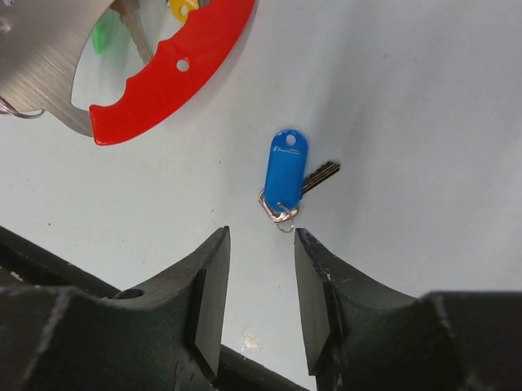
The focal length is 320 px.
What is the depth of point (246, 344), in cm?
23.3
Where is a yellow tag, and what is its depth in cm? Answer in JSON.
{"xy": [178, 12], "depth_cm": 18.4}
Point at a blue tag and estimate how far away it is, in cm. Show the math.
Location: (289, 148)
Endpoints: (279, 212), (292, 130)
Size in pixels = sqrt((292 - 279)^2 + (212 - 130)^2) = 83 px
Actual size: about 4.9 cm
Depth = focal length * actual size / size in pixels = 320 * 4.9 / 83 = 18.9 cm
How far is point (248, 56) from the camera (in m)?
0.180
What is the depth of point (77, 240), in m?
0.258
